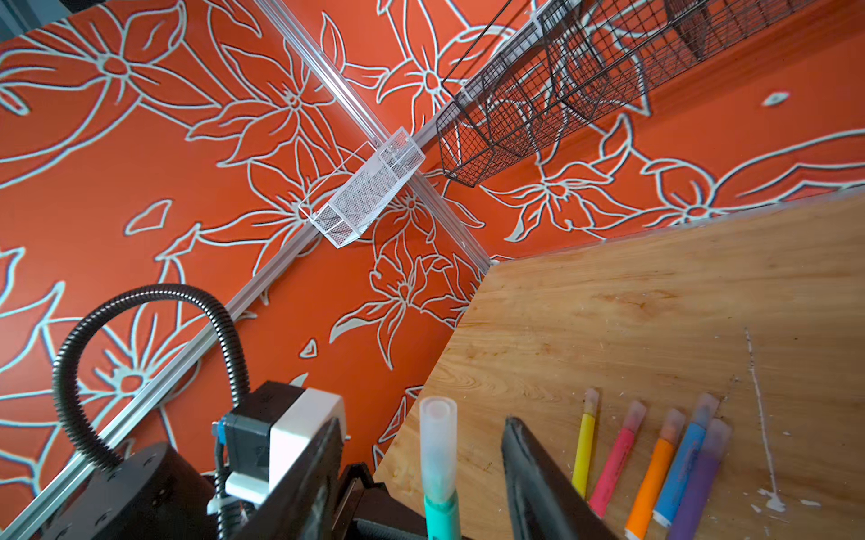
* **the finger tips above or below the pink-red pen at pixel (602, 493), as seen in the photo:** above
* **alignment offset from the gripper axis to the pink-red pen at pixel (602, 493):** right: 20.0 cm / down: 27.6 cm
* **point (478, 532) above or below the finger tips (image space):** below
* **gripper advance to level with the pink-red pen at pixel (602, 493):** 12.5 cm
